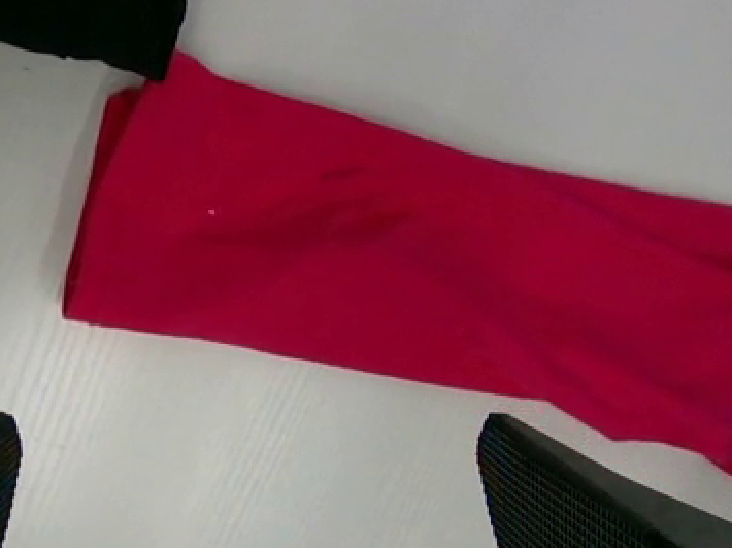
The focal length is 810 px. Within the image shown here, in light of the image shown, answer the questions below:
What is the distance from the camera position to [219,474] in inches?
16.07

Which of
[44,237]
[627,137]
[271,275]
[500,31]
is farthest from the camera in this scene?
[627,137]

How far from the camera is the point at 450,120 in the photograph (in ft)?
1.428

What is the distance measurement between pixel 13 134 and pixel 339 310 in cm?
17.6

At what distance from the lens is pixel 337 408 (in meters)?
0.431

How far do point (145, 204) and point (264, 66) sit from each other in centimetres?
8.8

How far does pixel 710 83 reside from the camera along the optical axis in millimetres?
501

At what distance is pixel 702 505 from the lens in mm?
550

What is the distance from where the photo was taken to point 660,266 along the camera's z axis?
1.620 ft

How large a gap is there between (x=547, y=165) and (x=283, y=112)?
0.517ft

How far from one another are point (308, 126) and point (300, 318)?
0.094 meters

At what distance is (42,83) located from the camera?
351 mm

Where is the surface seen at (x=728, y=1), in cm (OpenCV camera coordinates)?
(20.5, -15.5, 49.9)

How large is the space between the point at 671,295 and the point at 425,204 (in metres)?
0.172

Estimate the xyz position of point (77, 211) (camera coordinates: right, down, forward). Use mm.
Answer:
(-133, -29, 363)

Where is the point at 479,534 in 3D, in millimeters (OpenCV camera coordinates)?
(66, 154, 480)

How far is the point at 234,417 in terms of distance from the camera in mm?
407

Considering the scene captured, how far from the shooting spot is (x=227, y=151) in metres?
0.380

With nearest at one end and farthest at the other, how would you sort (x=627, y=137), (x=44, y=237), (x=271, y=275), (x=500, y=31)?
1. (x=44, y=237)
2. (x=271, y=275)
3. (x=500, y=31)
4. (x=627, y=137)

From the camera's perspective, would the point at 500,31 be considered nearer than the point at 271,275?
No

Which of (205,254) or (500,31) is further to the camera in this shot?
(500,31)

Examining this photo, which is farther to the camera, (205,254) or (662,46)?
(662,46)
